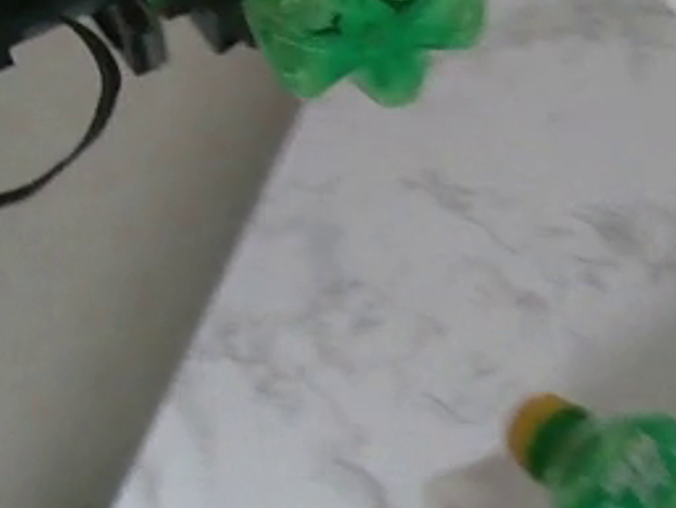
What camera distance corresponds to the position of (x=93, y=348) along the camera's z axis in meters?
0.758

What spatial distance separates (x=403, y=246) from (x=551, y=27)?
0.152m

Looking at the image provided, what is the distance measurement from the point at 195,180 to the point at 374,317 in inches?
9.73

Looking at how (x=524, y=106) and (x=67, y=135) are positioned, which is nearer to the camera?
(x=524, y=106)

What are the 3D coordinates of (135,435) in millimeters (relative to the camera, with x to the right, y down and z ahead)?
(-150, 136, 787)

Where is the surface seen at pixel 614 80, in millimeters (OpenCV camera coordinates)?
(146, -92, 538)

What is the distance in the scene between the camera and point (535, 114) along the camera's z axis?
1.873ft

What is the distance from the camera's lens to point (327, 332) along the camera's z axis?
0.621m

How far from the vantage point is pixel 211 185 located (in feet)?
2.612

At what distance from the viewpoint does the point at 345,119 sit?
2.305 feet

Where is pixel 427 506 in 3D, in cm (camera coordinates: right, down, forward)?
(4.5, 12.5, 50.8)

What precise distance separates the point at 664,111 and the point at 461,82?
156mm

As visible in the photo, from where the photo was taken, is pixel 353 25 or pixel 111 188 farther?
pixel 111 188

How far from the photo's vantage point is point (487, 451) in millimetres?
496

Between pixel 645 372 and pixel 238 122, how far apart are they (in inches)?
17.33

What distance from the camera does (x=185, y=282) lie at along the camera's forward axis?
79.4 centimetres

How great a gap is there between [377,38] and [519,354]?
0.907 feet

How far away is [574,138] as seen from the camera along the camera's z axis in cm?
54.1

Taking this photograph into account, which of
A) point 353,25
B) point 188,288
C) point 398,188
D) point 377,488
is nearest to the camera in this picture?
point 353,25

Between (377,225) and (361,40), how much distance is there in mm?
372

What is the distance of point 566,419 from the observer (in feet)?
1.198

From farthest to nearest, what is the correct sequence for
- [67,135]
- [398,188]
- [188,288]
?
[188,288] > [67,135] > [398,188]
